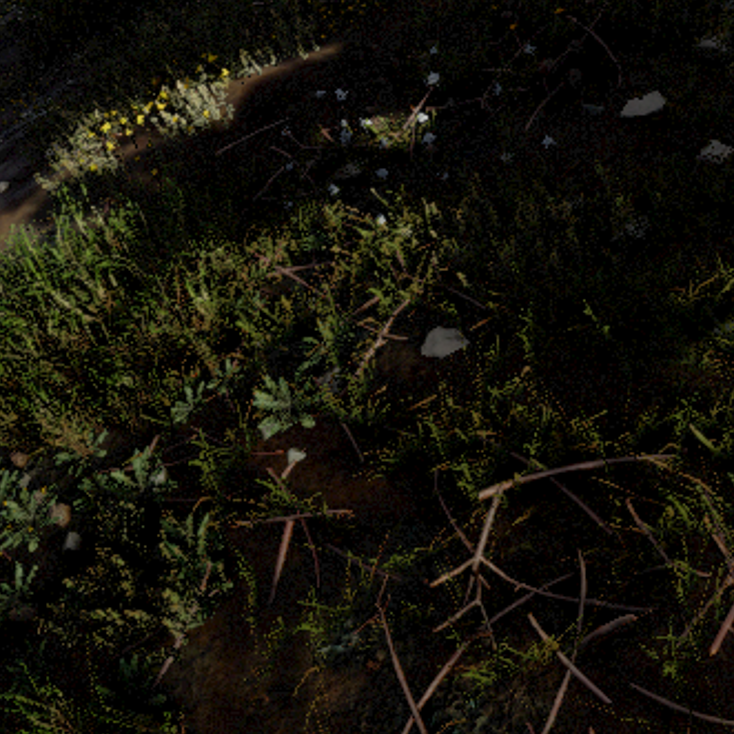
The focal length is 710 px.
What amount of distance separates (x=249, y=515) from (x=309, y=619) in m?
0.41

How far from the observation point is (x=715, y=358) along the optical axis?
1829mm

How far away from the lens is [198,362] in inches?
93.7

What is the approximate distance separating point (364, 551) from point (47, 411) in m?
1.21

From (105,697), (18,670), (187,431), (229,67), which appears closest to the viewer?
(105,697)

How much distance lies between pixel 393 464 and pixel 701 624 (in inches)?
32.4

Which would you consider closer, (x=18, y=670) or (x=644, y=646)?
(x=644, y=646)

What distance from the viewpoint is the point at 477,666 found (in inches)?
61.3

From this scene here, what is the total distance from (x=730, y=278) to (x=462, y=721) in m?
1.22

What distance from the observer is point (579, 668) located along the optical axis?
1.49 metres

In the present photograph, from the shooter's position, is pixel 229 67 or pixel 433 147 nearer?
pixel 433 147

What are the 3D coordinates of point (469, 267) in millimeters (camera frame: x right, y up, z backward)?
(300, 310, -2261)

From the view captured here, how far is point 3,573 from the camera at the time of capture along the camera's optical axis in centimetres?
229

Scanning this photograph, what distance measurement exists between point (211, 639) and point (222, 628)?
0.04 meters

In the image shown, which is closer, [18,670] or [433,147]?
[18,670]

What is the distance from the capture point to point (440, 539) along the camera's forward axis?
1.79 metres

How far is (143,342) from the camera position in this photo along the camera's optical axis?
2378 mm

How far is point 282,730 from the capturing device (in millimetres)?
1603

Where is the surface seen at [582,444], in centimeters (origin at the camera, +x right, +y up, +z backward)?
(48, -18, -174)

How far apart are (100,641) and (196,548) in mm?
344

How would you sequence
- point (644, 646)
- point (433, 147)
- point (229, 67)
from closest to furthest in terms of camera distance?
1. point (644, 646)
2. point (433, 147)
3. point (229, 67)

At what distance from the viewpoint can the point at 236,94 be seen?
334 cm

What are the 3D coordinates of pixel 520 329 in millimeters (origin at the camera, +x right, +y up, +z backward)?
(424, 110, -2130)
